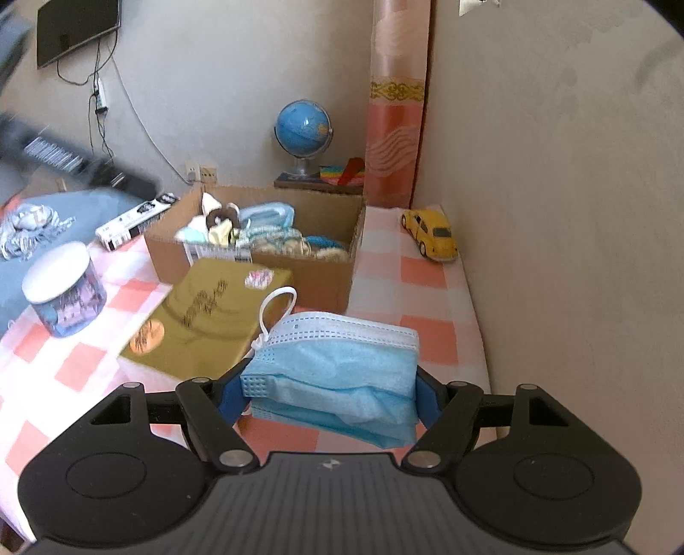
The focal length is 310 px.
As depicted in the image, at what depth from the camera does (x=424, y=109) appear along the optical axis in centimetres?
74.1

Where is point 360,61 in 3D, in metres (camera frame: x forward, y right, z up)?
(0.969, 0.110, 0.874)

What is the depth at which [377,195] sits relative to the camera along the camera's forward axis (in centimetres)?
88.1

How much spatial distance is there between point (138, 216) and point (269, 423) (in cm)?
41.9

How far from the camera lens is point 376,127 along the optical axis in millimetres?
761

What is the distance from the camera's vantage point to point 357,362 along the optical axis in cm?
12.2

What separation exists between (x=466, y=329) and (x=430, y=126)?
1.947 ft

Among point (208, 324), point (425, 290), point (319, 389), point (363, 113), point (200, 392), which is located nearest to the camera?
point (200, 392)

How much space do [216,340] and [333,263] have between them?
0.12 metres

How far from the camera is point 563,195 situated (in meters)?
0.17

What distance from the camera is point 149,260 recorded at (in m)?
0.39

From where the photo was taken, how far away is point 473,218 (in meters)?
0.36

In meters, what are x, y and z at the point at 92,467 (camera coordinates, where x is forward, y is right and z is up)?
(0.042, -0.046, -0.034)

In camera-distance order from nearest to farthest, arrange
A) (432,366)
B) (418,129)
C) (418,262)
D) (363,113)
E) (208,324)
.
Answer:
1. (208,324)
2. (432,366)
3. (418,262)
4. (418,129)
5. (363,113)

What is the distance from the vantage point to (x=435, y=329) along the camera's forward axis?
30.0cm

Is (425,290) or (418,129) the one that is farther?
(418,129)

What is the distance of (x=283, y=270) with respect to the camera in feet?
0.89

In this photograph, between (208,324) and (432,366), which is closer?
(208,324)

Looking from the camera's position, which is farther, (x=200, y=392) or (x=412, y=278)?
(x=412, y=278)

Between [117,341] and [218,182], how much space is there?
49.60 inches

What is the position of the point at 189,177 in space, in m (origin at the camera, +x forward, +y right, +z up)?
(1.351, -0.678, 0.555)

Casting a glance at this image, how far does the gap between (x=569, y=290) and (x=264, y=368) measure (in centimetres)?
18.5

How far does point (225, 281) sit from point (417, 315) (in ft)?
0.61
